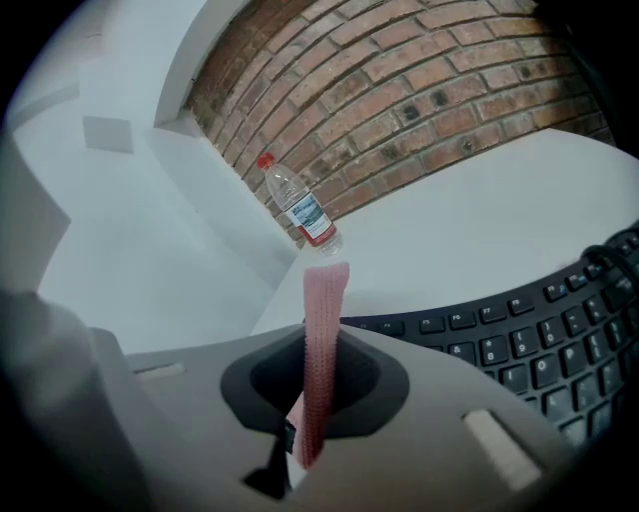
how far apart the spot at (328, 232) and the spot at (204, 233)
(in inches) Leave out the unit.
14.3
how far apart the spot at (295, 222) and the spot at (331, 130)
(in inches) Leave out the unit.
10.0
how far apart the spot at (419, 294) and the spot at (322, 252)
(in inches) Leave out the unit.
8.0
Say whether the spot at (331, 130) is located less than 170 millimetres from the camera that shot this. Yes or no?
no
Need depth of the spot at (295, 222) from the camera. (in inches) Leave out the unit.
10.9
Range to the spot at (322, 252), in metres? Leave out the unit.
0.310
